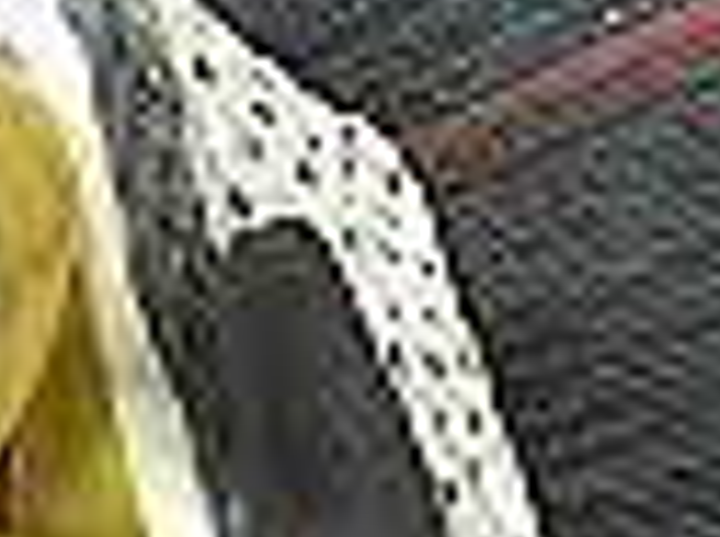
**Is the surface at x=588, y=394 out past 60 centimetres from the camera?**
No

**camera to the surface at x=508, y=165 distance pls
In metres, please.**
Roughly 0.293 metres.

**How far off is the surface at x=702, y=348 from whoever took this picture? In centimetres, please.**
27.1 centimetres from the camera.

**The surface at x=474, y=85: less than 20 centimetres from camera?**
No

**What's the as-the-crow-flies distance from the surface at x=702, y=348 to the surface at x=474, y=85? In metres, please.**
Around 0.094 metres, point to point.

